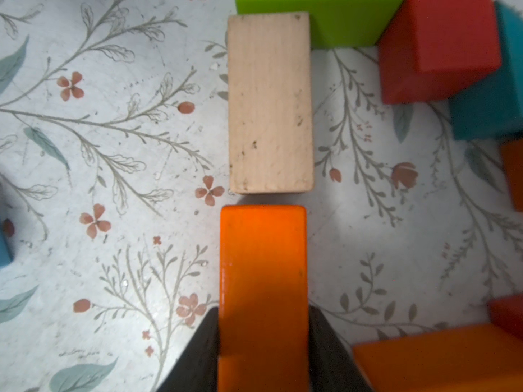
- shift to point the gripper at the large red block at column 439, row 45: 6 cm right and 9 cm up.
- Wrist image vertical direction from the gripper's centerline for the orange block at column 264, row 283: Up.
- the large red block at column 439, row 45 depth value: 8 cm.
